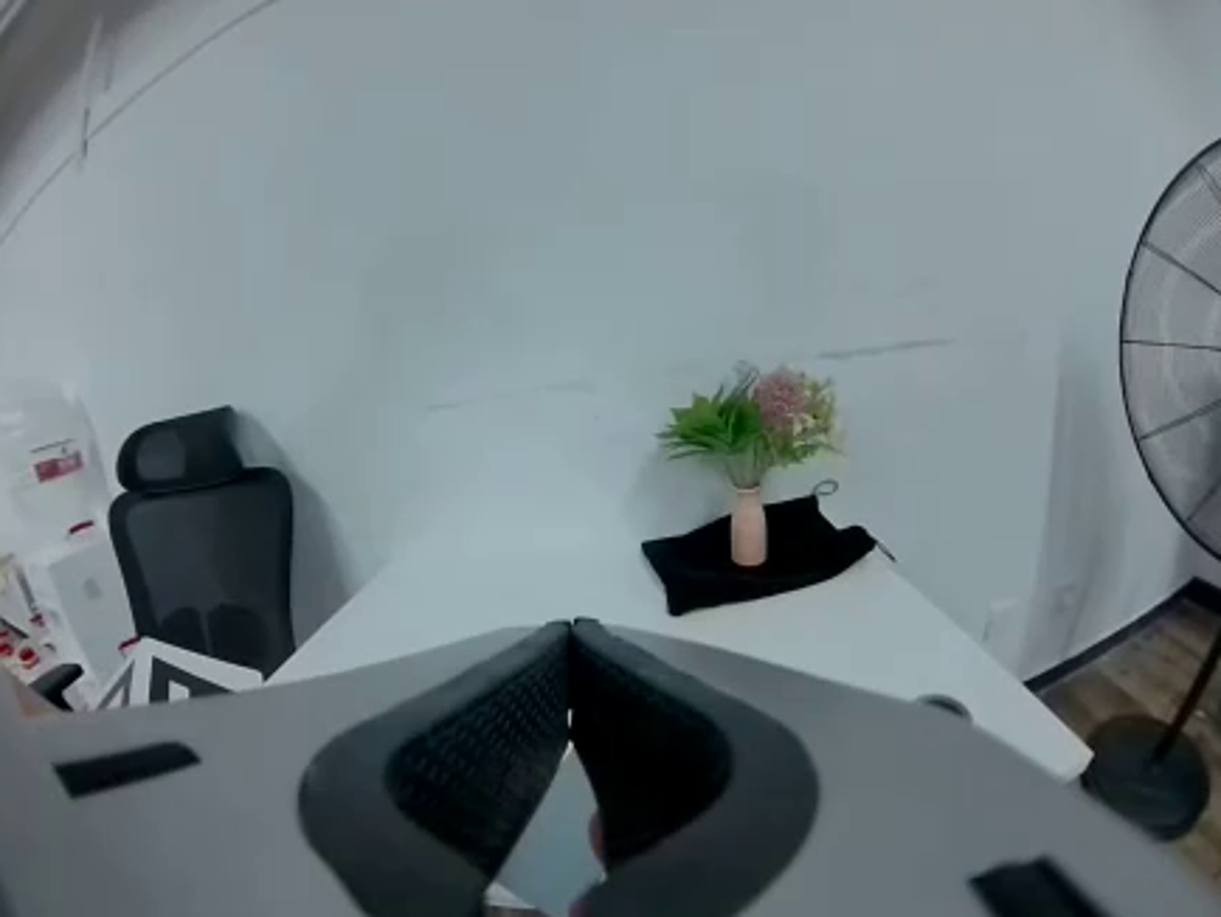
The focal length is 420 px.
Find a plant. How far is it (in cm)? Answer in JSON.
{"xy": [758, 423], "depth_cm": 57.8}
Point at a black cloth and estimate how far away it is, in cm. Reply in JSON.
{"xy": [808, 552], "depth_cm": 60.4}
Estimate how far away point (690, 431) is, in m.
0.619
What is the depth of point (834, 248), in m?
0.653
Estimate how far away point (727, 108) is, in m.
0.632
